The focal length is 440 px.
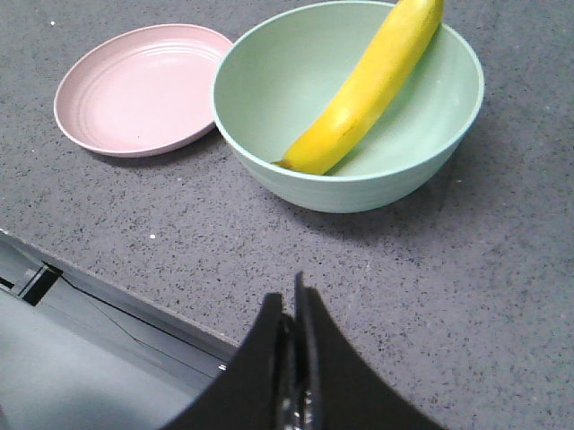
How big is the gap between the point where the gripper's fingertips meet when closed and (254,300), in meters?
0.22

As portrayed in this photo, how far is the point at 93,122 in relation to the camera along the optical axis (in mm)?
457

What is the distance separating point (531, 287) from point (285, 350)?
0.29 metres

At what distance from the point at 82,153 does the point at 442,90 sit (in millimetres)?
343

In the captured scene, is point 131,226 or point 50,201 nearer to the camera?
point 131,226

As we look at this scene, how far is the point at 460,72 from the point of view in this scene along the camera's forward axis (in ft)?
1.11

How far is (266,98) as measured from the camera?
0.40m

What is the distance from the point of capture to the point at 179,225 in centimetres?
38.1

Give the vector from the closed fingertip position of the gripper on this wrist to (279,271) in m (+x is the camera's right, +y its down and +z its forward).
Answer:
(-0.007, 0.021, 0.229)

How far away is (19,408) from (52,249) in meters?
0.96

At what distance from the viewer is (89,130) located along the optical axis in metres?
0.45

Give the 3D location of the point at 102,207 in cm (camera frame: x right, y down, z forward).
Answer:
(-16.4, 0.3, 40.1)

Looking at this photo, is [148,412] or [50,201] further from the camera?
[148,412]

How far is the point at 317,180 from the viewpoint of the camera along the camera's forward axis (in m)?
0.27

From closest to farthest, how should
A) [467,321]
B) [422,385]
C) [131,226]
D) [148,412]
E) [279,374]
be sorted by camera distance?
[279,374] → [422,385] → [467,321] → [131,226] → [148,412]

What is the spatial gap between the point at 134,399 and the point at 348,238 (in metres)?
0.94

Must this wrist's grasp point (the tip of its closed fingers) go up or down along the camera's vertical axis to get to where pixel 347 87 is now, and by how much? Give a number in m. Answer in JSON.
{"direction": "up", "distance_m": 0.128}

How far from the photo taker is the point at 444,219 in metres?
0.36

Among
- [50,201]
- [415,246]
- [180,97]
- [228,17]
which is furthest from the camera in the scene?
[228,17]

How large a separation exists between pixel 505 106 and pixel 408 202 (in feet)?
0.49

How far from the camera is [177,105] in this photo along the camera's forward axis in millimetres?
467

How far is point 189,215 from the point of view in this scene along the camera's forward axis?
0.39m

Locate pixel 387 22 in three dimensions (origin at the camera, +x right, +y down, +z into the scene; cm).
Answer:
(8.0, -14.1, 34.6)

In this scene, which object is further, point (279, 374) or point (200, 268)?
point (200, 268)

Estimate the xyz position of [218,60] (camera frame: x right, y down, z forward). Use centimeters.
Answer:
(-7.3, -15.9, 49.0)

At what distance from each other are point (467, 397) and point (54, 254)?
334 mm

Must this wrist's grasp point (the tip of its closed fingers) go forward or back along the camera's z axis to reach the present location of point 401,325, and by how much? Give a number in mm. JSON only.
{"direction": "forward", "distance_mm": 195}
